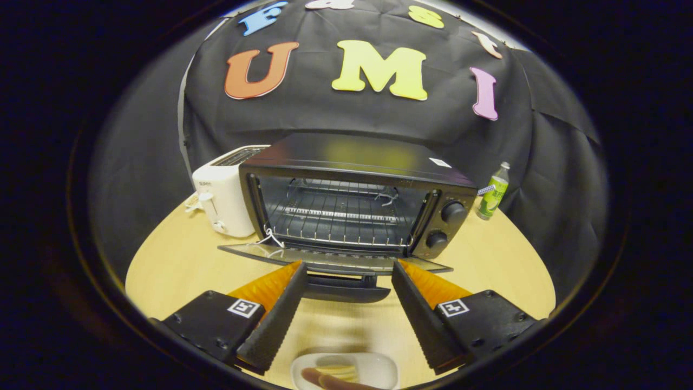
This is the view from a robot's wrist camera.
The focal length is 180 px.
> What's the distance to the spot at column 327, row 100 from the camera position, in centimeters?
I'd estimate 49.1 cm.
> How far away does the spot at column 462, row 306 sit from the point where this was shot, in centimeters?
Roughly 6.1 cm.
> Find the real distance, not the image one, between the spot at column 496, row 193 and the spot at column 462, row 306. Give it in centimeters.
It's about 47.7 cm.
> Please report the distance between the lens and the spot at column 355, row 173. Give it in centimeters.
The camera is 19.1 cm from the spot at column 355, row 173.
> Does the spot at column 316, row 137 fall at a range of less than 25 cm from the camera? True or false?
false
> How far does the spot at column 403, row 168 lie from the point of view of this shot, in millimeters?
Depth: 212 mm.
